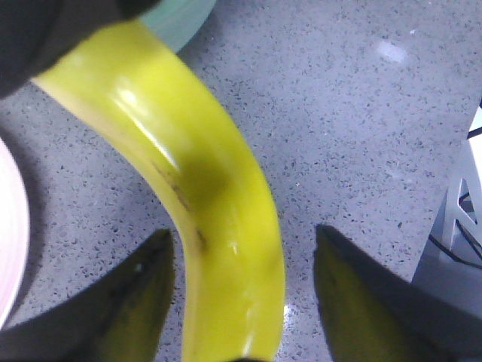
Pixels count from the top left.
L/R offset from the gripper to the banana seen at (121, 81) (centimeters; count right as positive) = -2.7
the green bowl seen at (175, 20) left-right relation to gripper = left
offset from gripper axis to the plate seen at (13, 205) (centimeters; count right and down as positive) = [-12.9, 2.5]
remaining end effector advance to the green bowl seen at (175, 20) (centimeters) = 10.6
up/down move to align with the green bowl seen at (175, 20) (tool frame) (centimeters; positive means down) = -7.4
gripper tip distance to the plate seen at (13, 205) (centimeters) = 16.5
